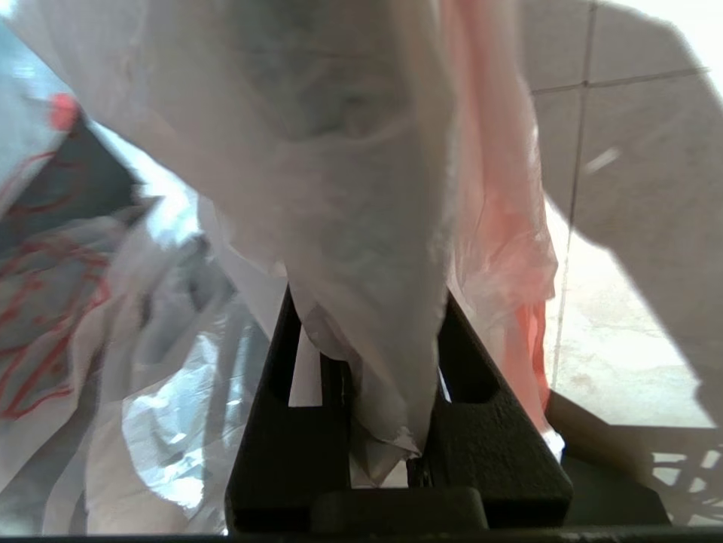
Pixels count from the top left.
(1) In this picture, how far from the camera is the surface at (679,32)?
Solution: 31 cm
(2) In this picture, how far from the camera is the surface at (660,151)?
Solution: 36 cm
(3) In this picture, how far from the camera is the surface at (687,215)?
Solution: 38 cm
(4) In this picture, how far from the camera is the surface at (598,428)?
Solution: 52 cm
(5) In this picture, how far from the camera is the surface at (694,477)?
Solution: 54 cm
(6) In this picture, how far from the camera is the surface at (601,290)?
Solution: 43 cm
